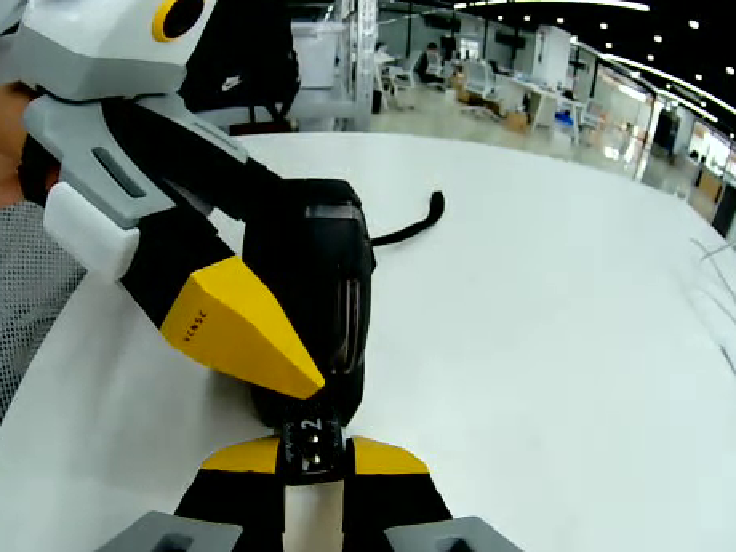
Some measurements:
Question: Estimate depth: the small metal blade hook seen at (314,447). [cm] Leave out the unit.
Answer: 11

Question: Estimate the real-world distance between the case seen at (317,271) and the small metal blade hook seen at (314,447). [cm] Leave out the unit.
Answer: 6

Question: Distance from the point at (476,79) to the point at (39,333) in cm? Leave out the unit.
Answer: 508

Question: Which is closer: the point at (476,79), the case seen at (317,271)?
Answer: case seen at (317,271)

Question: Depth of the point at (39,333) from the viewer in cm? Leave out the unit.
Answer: 15

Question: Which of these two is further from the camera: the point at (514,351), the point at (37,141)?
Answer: point at (514,351)

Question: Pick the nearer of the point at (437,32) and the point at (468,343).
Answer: point at (468,343)

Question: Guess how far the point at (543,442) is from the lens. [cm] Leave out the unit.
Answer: 14

